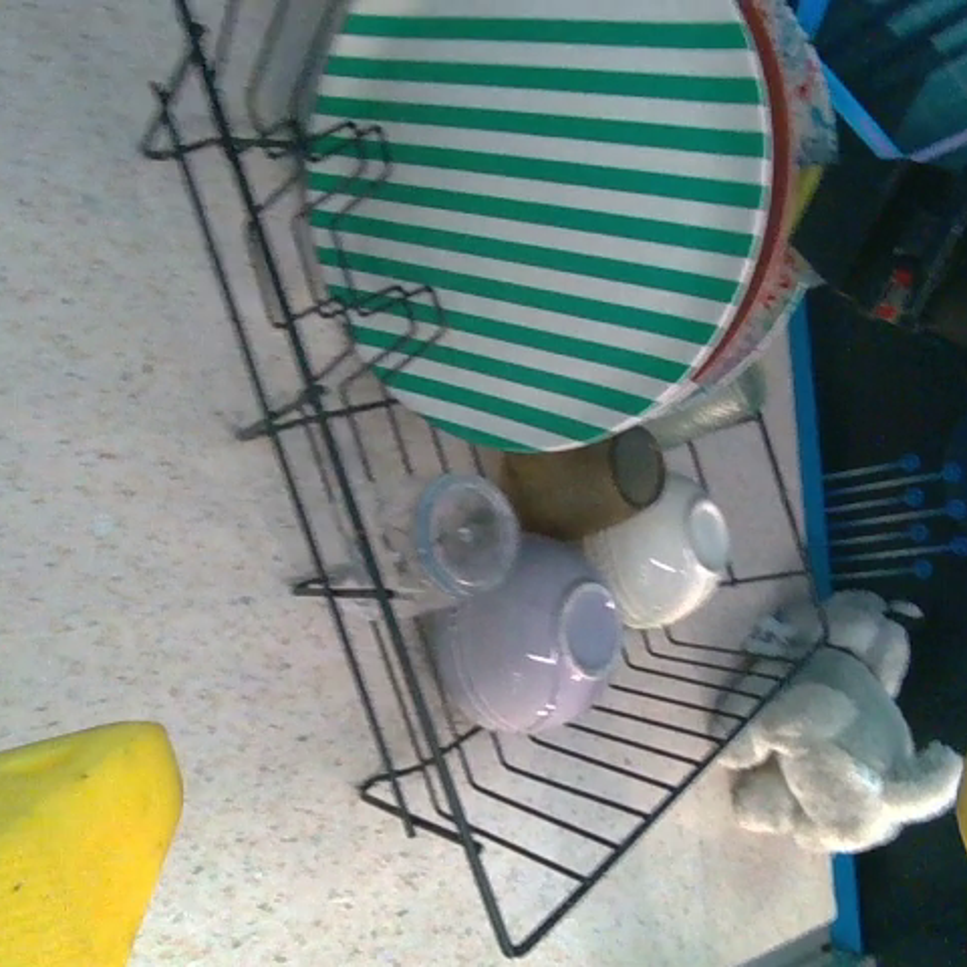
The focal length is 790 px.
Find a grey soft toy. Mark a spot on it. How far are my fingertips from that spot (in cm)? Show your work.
Where the fingertips would meet: pixel (564, 770), depth ~ 9.3 cm
Grey soft toy: pixel (833, 776), depth ~ 55.9 cm
Forward = object depth - fingertip depth = 55.9 - 9.3 = 46.6 cm
Right of the fingertips ~ 19.9 cm
Down from the fingertips ~ 17.7 cm
Straight-line distance = sqrt(forward**2 + right**2 + down**2) = sqrt(46.6**2 + 19.9**2 + 17.7**2) = 53.7 cm
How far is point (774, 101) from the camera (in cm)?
31.0
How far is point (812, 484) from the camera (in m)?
0.86
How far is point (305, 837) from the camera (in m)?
0.38
